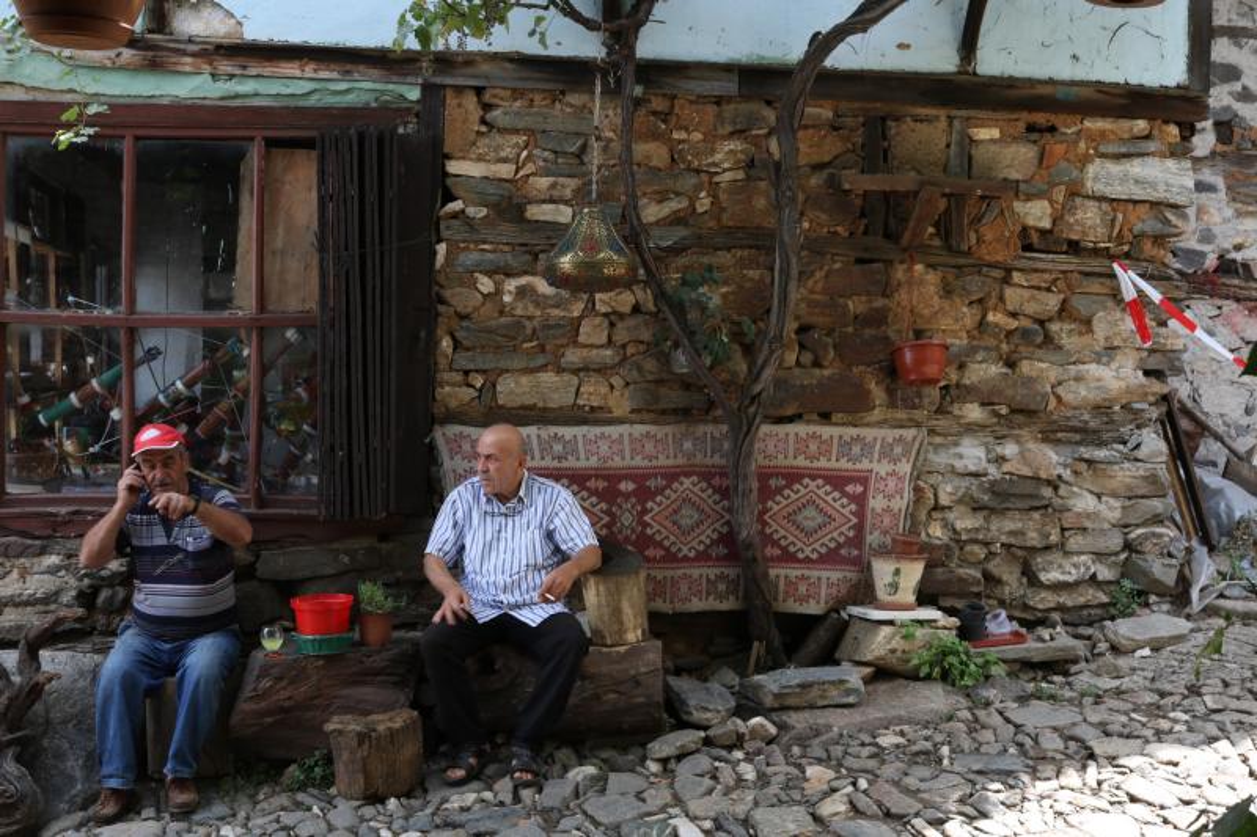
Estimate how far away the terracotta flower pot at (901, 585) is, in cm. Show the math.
Opposite edges: (869, 567), (925, 567)
Actual span ~ 23.2 cm
Span in the image = 925 - 869 = 56 px
Focal length ~ 1170 px
Distance = focal length * actual span / span in the image = 1170 * 23.2 / 56 = 484.7 cm
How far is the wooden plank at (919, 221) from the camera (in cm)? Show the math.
Opposite edges: (932, 187), (910, 247)
Actual span ~ 27.1 cm
Span in the image = sqrt((932 - 910)**2 + (247 - 187)**2) = 64 px
Distance = focal length * actual span / span in the image = 1170 * 27.1 / 64 = 495.4 cm
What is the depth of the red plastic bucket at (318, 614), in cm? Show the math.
Opposite edges: (290, 605), (353, 605)
Actual span ~ 22.2 cm
Span in the image = 353 - 290 = 63 px
Distance = focal length * actual span / span in the image = 1170 * 22.2 / 63 = 412.3 cm
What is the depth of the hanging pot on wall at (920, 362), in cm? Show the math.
Opposite edges: (893, 361), (948, 361)
Actual span ~ 23.3 cm
Span in the image = 948 - 893 = 55 px
Distance = focal length * actual span / span in the image = 1170 * 23.3 / 55 = 495.7 cm
